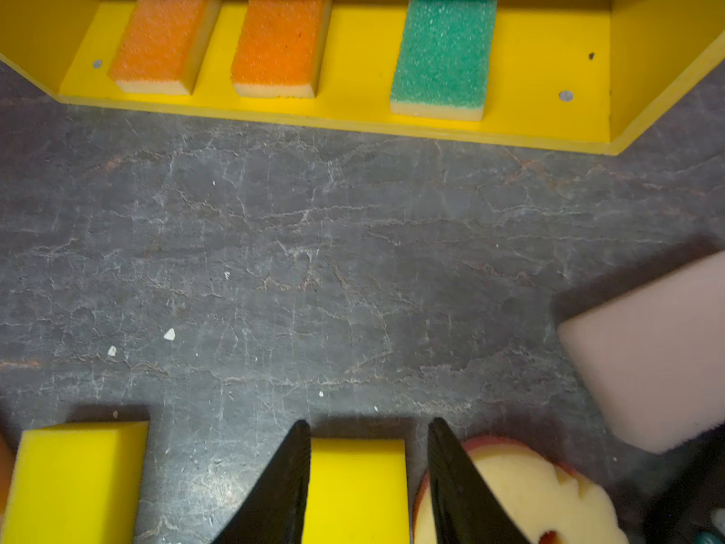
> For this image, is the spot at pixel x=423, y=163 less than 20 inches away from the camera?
yes
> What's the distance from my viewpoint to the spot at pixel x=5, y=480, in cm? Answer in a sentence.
The spot at pixel x=5, y=480 sits 21.2 centimetres from the camera.
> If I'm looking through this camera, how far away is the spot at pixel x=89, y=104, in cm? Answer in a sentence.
The camera is separated from the spot at pixel x=89, y=104 by 29.9 centimetres.
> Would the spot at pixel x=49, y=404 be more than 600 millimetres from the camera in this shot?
no
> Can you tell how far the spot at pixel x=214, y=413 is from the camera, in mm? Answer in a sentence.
From where the picture was taken, the spot at pixel x=214, y=413 is about 218 millimetres away.
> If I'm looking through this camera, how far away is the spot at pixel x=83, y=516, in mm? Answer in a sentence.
The camera is separated from the spot at pixel x=83, y=516 by 186 millimetres.
